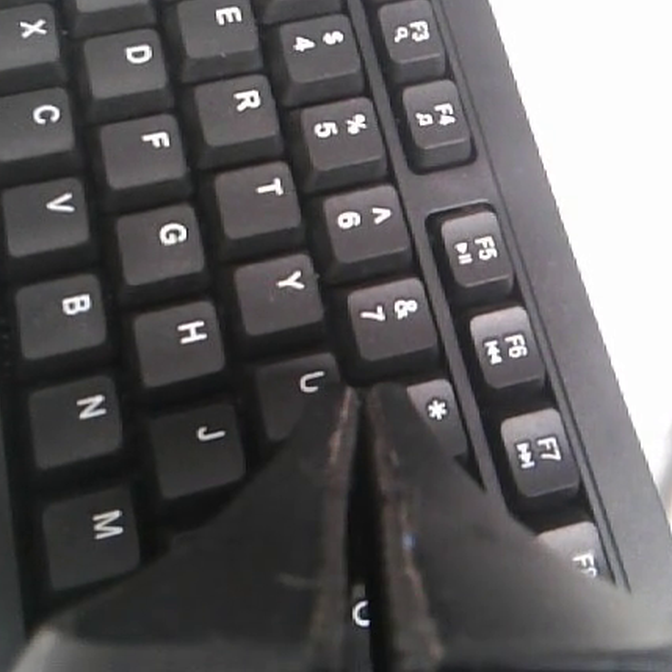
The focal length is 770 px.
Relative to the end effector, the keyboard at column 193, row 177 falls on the left.
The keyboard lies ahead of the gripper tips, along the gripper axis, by 5 centimetres.
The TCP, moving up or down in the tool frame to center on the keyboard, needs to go 4 centimetres up.
